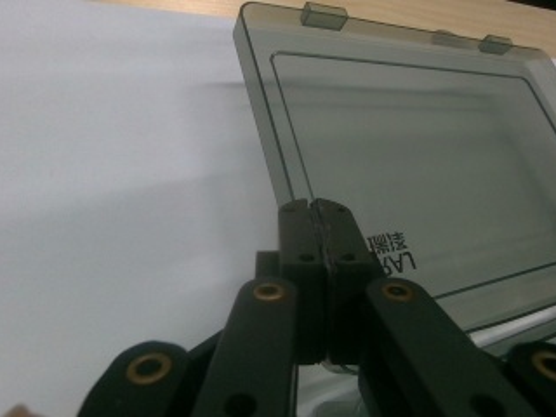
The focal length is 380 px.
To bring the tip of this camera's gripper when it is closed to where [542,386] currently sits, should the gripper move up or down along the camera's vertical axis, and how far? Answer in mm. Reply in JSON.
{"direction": "down", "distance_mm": 17}

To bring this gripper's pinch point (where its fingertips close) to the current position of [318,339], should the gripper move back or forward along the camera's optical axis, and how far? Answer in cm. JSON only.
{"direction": "back", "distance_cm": 3.5}

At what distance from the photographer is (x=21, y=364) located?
102mm

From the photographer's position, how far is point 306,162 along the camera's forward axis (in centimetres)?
16.2

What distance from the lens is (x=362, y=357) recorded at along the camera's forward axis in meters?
0.077

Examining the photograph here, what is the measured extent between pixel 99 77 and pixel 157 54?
2.8 centimetres

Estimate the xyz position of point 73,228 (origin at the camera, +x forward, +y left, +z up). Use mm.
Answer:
(121, 66, -7)

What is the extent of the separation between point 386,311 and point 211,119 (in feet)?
0.391

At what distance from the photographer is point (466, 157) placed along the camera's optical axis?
20.9 cm

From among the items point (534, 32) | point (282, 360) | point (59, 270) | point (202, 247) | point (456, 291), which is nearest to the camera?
point (282, 360)

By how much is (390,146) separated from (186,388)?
160mm

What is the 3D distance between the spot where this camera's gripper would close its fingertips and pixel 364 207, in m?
0.060

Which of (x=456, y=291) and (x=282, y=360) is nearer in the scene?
(x=282, y=360)

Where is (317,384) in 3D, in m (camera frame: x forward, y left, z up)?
(0.113, -0.012, -0.053)

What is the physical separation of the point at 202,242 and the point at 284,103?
0.075 meters

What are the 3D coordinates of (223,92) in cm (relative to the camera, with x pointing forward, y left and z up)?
(16.8, 2.4, 5.2)

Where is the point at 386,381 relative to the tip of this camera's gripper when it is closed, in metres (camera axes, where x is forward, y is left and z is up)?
(-0.048, -0.010, -0.023)

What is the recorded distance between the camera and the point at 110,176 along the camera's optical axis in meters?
0.133

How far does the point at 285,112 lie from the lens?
0.552 feet

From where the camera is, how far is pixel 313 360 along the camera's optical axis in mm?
79

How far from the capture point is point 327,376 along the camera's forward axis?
11.7 centimetres

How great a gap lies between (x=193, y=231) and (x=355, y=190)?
0.242ft

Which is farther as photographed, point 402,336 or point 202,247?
point 202,247

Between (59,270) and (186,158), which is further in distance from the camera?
(186,158)

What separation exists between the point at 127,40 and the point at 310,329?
5.76 inches

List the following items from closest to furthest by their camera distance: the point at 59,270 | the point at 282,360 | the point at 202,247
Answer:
the point at 282,360, the point at 59,270, the point at 202,247

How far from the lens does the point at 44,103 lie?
0.136 m
